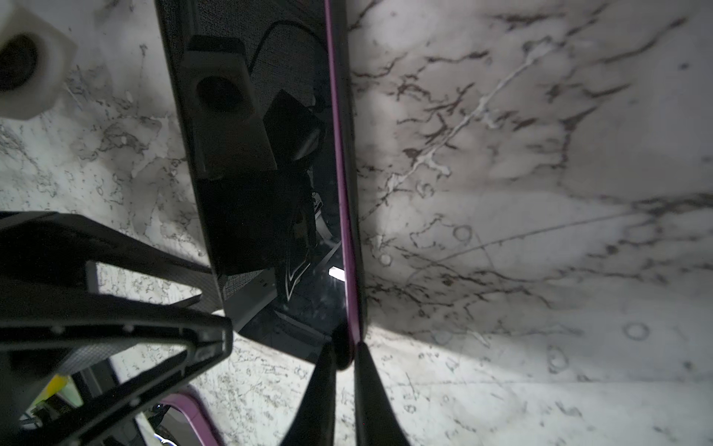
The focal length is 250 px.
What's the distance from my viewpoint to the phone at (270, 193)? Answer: ~10.4 cm
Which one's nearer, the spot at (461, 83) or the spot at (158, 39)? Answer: the spot at (461, 83)
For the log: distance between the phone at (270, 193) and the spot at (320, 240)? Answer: ~2.8 cm
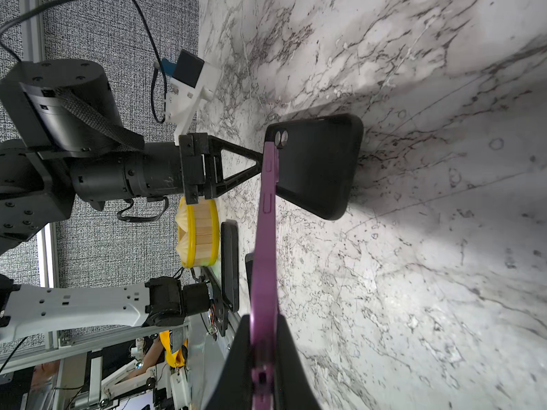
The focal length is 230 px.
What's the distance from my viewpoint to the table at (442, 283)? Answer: ~13.9 cm
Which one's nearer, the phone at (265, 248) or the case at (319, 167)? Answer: the phone
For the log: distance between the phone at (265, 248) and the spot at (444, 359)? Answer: ~13.5 cm
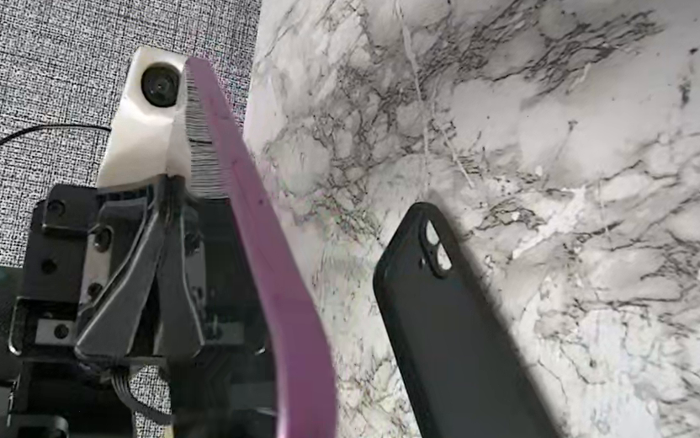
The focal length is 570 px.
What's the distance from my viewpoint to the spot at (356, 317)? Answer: ~41.2 cm
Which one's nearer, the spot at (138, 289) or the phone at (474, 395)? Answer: the spot at (138, 289)
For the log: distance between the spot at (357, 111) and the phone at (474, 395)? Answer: ~22.3 cm
